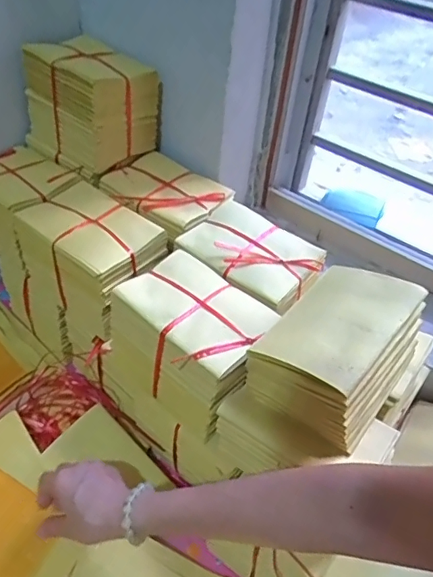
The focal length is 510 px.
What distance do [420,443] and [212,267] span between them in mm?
349

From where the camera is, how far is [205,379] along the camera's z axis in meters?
0.524

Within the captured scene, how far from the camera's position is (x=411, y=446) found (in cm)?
65.8

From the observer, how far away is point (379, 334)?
48.9 cm

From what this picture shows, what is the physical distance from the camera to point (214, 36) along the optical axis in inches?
26.73

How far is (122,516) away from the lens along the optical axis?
0.464 meters

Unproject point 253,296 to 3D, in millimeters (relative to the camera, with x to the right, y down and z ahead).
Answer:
(43, 9, 598)

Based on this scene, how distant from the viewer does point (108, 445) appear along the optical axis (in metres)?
0.646

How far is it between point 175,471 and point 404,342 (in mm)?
345

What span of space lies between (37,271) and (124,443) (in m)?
0.264

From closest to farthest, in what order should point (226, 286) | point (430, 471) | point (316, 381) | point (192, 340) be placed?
1. point (430, 471)
2. point (316, 381)
3. point (192, 340)
4. point (226, 286)

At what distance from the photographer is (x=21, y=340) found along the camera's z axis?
32.05 inches

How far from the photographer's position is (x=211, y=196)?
2.388ft

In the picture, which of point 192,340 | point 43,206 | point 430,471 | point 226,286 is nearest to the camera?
point 430,471

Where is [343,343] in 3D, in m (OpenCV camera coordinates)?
(0.120, 0.052, 0.485)

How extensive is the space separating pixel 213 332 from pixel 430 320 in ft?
1.193

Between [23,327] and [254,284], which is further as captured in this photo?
[23,327]

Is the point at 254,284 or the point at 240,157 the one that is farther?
the point at 240,157

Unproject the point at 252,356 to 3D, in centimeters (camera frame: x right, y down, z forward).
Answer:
(3.6, 6.8, 51.4)

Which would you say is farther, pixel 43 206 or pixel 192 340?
pixel 43 206

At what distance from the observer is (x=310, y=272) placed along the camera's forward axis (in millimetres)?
636

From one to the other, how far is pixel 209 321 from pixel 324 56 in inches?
21.21

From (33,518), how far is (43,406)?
0.559ft
